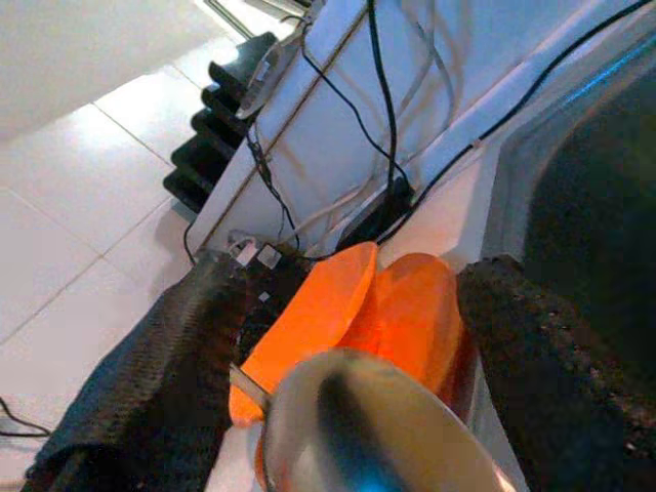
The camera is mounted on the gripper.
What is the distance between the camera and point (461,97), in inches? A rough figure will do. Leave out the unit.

18

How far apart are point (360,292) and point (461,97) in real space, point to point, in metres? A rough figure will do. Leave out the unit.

0.30

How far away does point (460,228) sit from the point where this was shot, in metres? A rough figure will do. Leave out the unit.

0.38

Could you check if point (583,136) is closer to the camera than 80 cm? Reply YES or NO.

YES

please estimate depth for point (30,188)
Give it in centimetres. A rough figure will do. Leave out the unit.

77

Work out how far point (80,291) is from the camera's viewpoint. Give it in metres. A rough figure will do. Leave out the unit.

0.73

